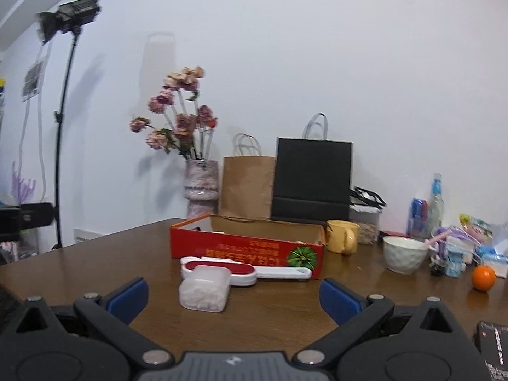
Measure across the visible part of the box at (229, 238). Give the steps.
True span ≈ 31.9 cm
Opposite edges: (170, 230), (323, 252)
Apparent span = √((323 - 170)² + (252 - 230)²) = 155 px
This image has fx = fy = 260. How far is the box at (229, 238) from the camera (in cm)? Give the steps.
Distance = focal length · true span / apparent span = 260 · 31.9 / 155 = 53.5 cm
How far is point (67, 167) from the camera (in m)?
1.358
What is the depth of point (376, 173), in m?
0.827
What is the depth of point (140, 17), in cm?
105.8
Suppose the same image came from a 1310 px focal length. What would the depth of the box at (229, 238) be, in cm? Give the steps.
Distance = focal length · true span / apparent span = 1310 · 31.9 / 155 = 269.6 cm
